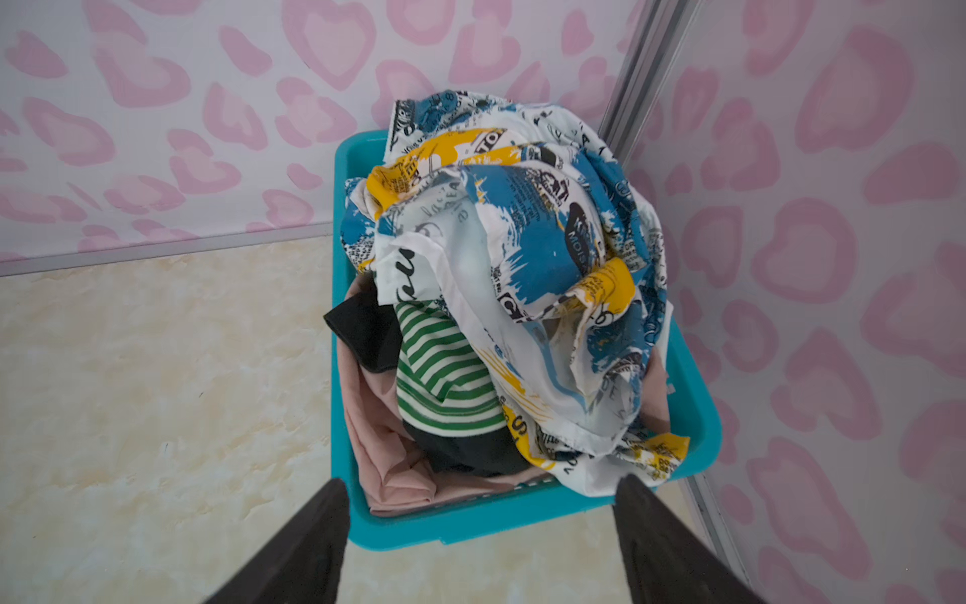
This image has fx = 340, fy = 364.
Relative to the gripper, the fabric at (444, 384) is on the left.
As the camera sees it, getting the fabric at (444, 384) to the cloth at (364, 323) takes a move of 60 mm to the left, 32 mm up and 33 mm forward.
